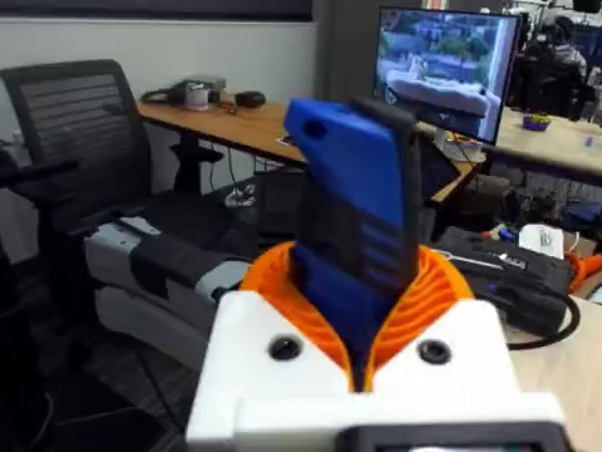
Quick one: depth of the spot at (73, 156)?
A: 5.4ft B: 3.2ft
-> A
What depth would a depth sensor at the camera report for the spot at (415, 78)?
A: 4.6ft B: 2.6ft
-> A
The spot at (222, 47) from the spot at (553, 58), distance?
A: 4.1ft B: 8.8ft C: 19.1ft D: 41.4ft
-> B
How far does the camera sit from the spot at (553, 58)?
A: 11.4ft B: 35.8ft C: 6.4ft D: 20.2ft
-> A
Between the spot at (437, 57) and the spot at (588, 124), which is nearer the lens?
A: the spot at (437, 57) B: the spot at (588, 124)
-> A
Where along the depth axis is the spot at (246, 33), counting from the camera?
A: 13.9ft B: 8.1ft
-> B
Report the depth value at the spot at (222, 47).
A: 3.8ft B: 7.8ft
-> B
